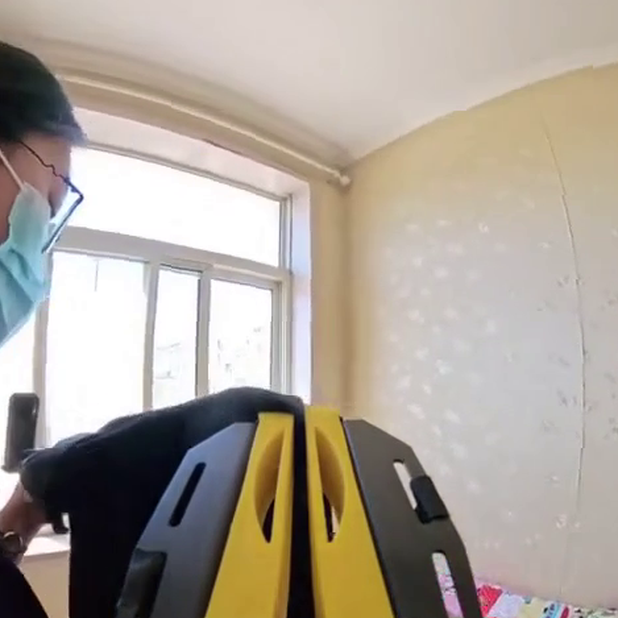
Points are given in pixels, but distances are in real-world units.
Now find how far point (x=311, y=153) is from point (x=357, y=222). about 0.55m
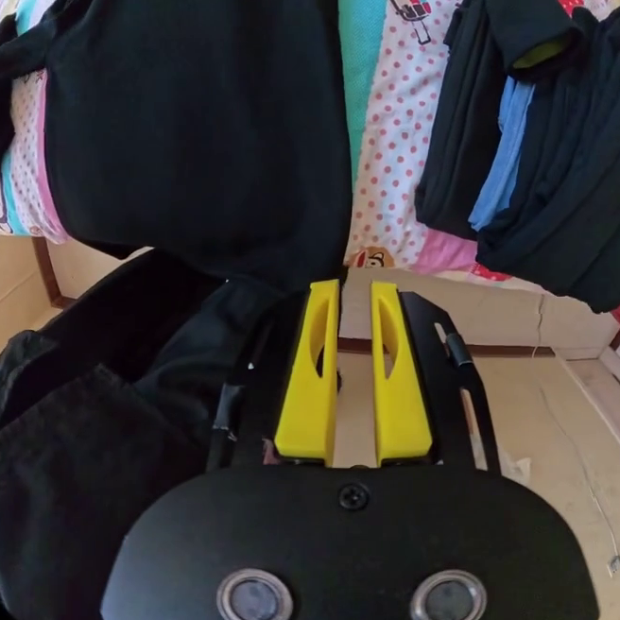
Now find how far point (x=397, y=212) is from point (x=399, y=226). about 0.02m
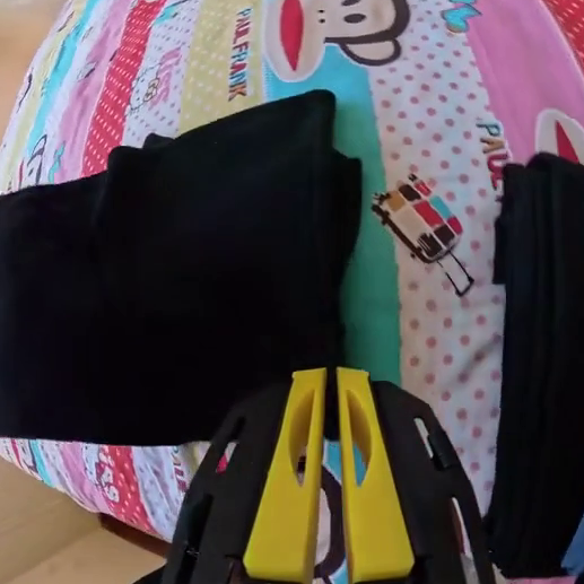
Now find how far point (x=54, y=476) is from point (x=175, y=251). about 0.47m
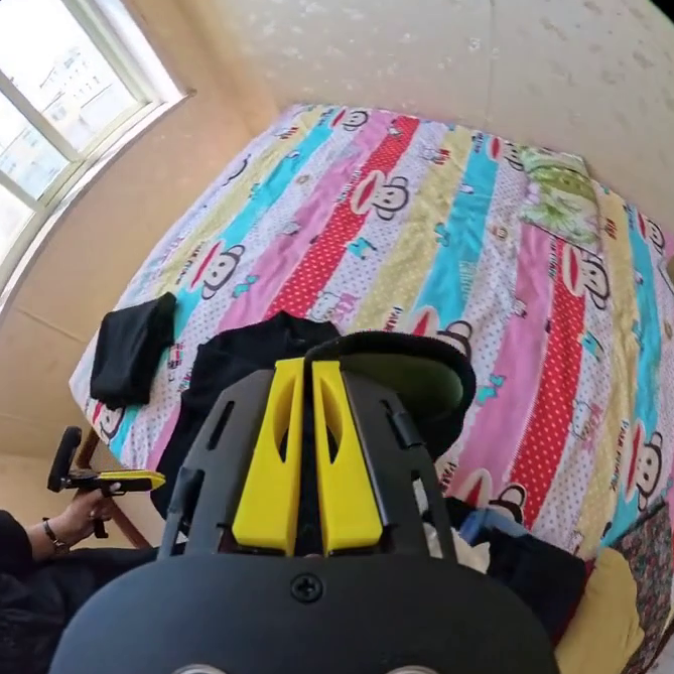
Now find how far point (x=194, y=171) is from point (x=108, y=259). about 0.61m
